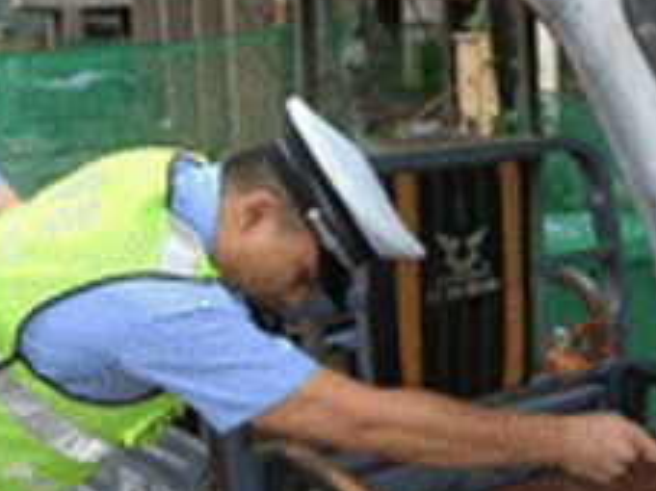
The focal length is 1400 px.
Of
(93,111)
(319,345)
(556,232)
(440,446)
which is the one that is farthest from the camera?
(93,111)

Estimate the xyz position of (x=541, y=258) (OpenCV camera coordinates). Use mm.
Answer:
(542, 34, 3546)

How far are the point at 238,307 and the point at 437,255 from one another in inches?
43.1

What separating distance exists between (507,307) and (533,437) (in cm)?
116

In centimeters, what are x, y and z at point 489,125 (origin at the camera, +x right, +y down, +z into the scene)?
(46, -34, 399)

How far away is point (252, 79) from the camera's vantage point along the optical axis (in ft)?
41.4

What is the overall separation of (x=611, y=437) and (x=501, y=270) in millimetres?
1166

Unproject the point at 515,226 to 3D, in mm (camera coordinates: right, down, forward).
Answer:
(451, -44, 3357)

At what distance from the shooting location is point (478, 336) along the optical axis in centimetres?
333

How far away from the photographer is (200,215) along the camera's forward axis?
2328 mm

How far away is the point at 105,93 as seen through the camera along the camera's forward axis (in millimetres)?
11472

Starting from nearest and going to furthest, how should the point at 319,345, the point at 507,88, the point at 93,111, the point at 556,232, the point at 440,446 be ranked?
the point at 440,446
the point at 319,345
the point at 507,88
the point at 556,232
the point at 93,111

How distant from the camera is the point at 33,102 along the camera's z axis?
416 inches

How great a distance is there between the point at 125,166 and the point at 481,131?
5.88ft

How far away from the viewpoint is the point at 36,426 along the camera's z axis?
2.41 meters

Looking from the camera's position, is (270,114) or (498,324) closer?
(498,324)

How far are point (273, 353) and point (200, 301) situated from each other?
138 millimetres

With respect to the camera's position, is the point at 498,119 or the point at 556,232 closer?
the point at 498,119

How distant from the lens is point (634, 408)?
3444 mm

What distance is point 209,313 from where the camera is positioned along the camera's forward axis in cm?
217

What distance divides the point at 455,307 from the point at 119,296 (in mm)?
1244

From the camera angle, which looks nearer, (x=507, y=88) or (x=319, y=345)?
(x=319, y=345)

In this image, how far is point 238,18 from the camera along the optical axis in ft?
51.7
